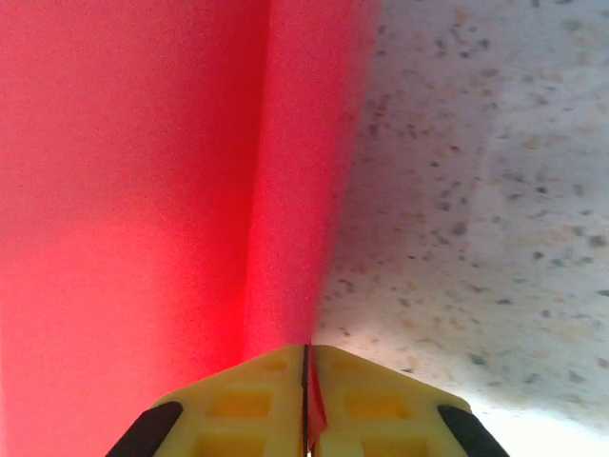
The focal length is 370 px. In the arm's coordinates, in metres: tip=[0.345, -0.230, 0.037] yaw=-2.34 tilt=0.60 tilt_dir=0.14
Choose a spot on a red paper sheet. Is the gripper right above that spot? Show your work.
Red paper sheet: at (176, 133)
Going straight down, the gripper lands at: (351, 327)
Error right in the picture ≈ -0.054 m
Error up in the picture ≈ 0.062 m
Picture right, in the arm's axes = (cos(yaw), sin(yaw)) = (cos(-2.34), sin(-2.34)) = (-0.696, -0.718)
Picture up, in the arm's axes = (-sin(yaw), cos(yaw)) = (0.718, -0.696)
Move = error right × picture right + error up × picture up = -0.054 × (-0.696, -0.718) + 0.062 × (0.718, -0.696) = (0.082, -0.004) m
New position = tip + move = (0.345, -0.230) + (0.082, -0.004) = (0.427, -0.234) m
Distance to move = √(0.082² + (-0.004)²) = 0.082 m
Lined up (within 0.02 m)? 0.082 ≥ 0.02, so no
